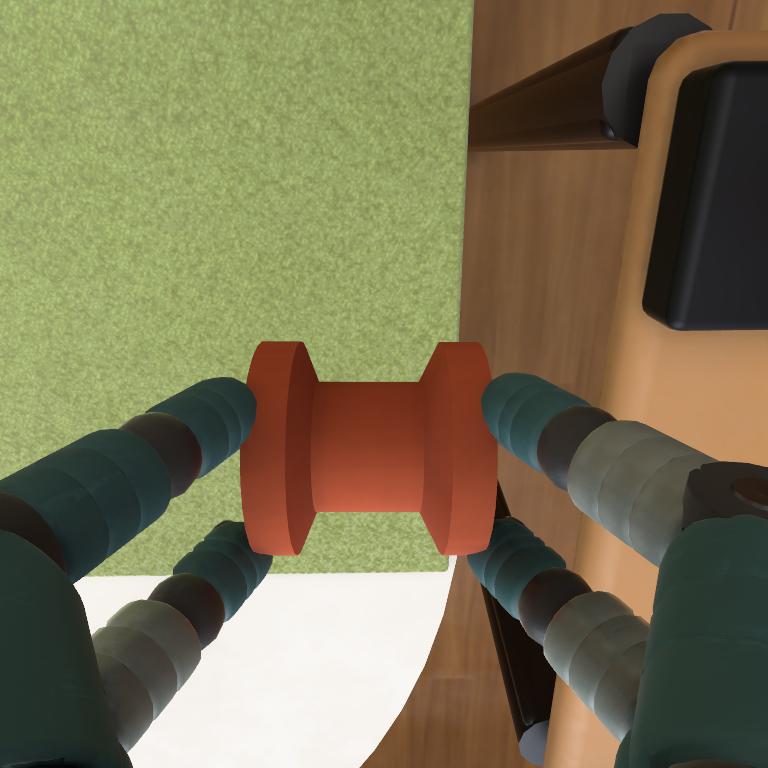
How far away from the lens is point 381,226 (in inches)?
13.49

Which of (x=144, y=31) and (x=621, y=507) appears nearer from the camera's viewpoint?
(x=621, y=507)

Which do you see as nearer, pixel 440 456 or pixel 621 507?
pixel 621 507

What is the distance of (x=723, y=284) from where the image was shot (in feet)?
0.870

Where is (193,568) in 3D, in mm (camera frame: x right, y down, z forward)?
(-40, 38, 115)

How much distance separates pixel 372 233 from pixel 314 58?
0.100m

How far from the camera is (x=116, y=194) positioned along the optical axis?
0.334 metres

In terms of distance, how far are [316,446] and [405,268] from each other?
24.9 centimetres

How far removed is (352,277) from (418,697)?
1.544 metres

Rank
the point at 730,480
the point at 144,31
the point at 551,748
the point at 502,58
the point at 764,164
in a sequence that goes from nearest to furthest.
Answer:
the point at 730,480, the point at 764,164, the point at 144,31, the point at 551,748, the point at 502,58

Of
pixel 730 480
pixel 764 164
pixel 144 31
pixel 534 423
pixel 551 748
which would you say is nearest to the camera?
pixel 730 480

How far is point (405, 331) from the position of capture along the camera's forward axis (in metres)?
0.369

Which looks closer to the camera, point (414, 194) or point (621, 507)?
point (621, 507)

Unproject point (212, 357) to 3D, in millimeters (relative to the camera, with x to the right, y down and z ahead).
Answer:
(-116, -18, 375)

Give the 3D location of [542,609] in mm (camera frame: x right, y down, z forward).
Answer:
(31, 44, 108)

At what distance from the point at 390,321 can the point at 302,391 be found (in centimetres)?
24.9

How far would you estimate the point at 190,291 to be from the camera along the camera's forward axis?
0.357 meters

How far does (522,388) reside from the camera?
108 millimetres

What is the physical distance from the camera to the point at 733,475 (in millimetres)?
76

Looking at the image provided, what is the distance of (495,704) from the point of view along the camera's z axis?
1.577 metres

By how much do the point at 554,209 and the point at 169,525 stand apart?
35.98 inches

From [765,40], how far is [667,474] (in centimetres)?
29.6

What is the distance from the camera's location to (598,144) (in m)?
0.374
